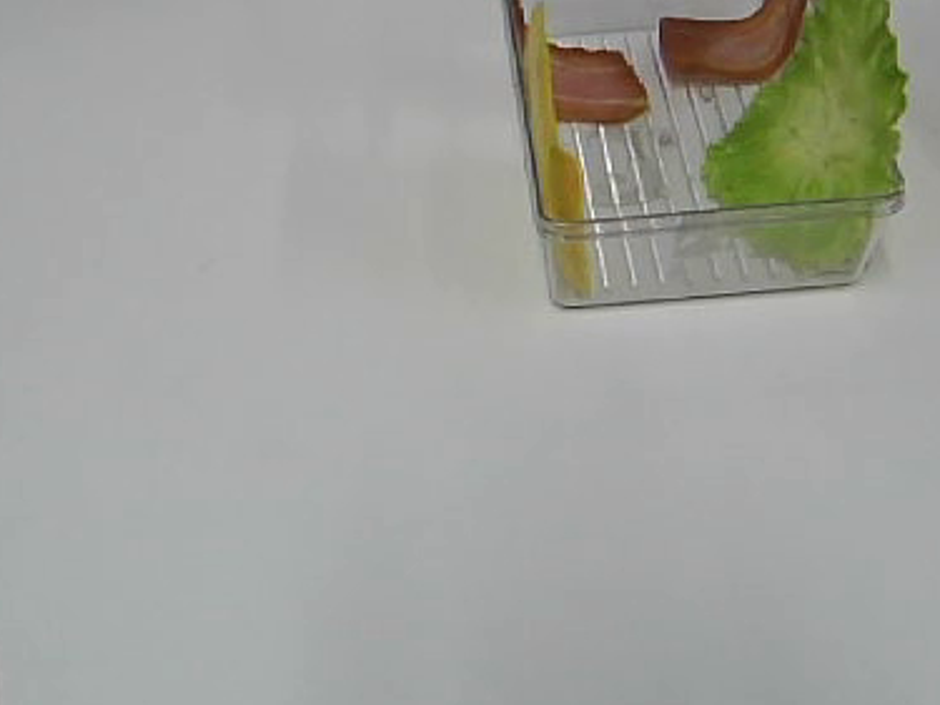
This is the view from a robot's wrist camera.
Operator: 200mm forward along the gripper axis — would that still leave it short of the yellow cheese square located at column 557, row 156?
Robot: yes
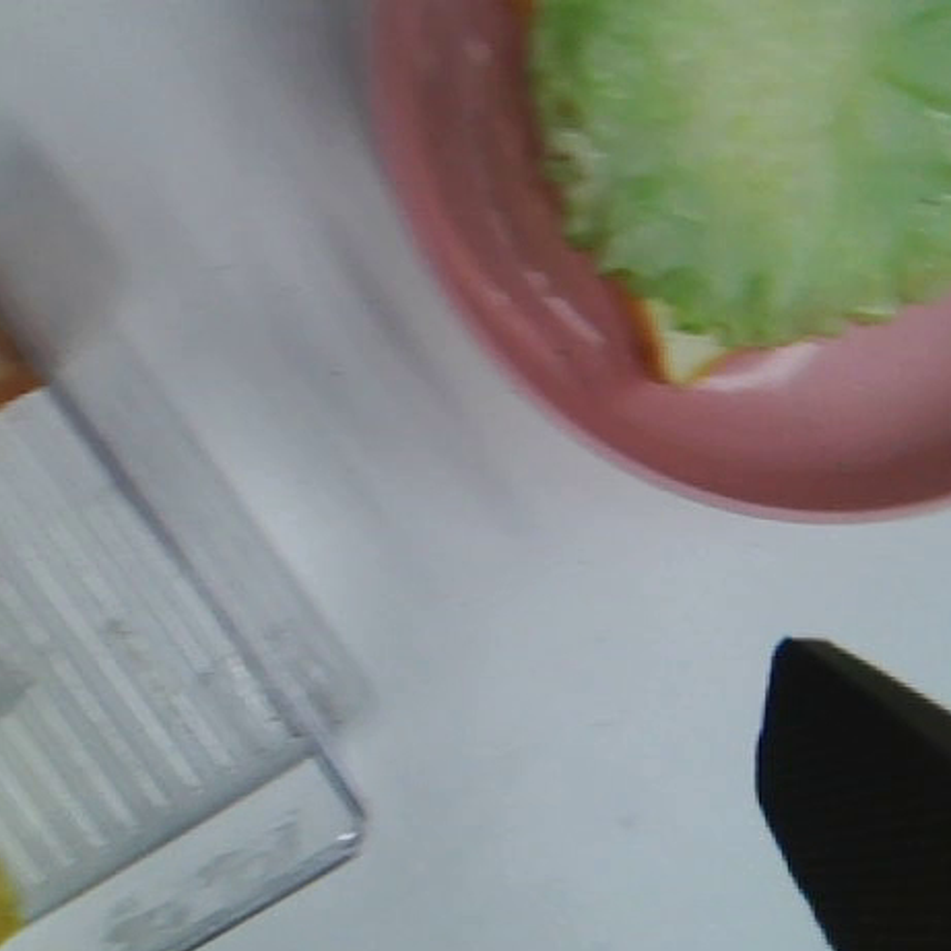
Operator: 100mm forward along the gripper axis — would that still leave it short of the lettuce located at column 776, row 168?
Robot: yes
